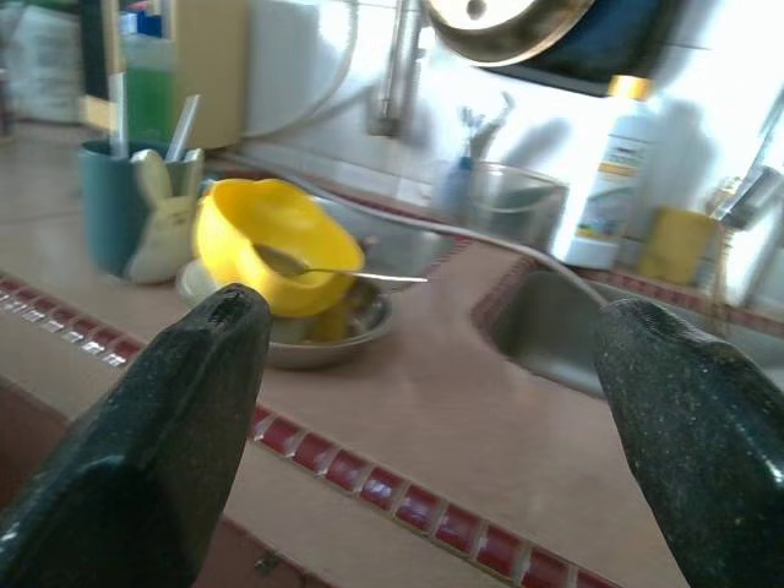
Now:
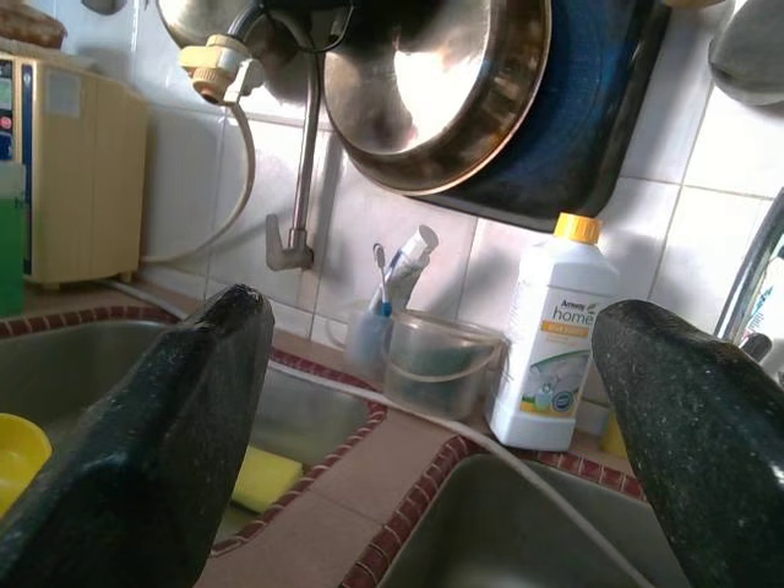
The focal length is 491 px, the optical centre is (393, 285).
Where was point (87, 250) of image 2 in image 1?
[208, 122]
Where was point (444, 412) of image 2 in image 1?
[516, 238]
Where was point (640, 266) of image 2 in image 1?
[680, 124]
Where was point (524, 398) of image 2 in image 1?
[582, 226]
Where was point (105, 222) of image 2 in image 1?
[219, 98]
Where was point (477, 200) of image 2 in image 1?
[545, 69]
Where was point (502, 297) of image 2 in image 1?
[562, 154]
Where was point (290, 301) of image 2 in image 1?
[378, 166]
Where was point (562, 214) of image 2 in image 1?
[622, 77]
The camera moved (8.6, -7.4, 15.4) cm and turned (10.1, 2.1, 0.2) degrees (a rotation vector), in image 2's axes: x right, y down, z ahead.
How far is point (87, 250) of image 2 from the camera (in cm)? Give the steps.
Match in image 1: (208, 122)
Lens distortion: small
Without the rotation = (208, 122) rotated by (-10.1, -2.1, -0.2) degrees = (195, 213)
Shift in x = 195 - 87 = 108 px
Pixels from centre = 195 - 393 = -198 px
Depth = (focal length · move right - pixels from centre · move ahead) / shift = (491 · 8.6 - (-198) · 15.4) / 108 = (4222.6 - (-3049.2)) / 108 = 7271.8 / 108 = 67.3 cm
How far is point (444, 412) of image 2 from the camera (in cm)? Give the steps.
Match in image 1: (516, 238)
Lens distortion: small
Without the rotation = (516, 238) rotated by (-10.1, -2.1, -0.2) degrees = (497, 324)
Shift in y = 324 - 412 = -88 px
Pixels from centre = 324 - 285 = 39 px
Depth = (focal length · move down - pixels from centre · move ahead) / shift = (491 · (-7.4) - 39 · 15.4) / (-88) = (-3633.4 - 600.6) / (-88) = -4234 / (-88) = 48.1 cm
